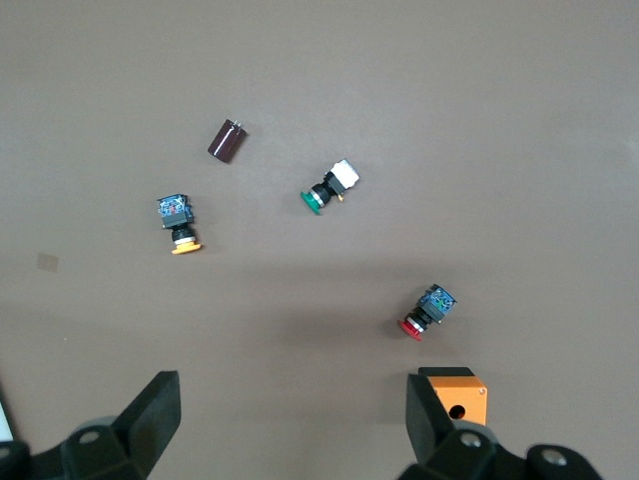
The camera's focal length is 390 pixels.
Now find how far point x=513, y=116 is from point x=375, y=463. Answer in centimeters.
54.6 centimeters.
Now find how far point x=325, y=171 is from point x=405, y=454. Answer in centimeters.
44.2 centimeters.
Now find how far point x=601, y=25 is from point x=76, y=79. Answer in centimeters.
71.7 centimeters.
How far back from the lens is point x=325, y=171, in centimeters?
53.9 centimeters.
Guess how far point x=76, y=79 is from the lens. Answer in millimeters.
527 millimeters.
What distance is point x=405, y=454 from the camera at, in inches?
23.0 inches.
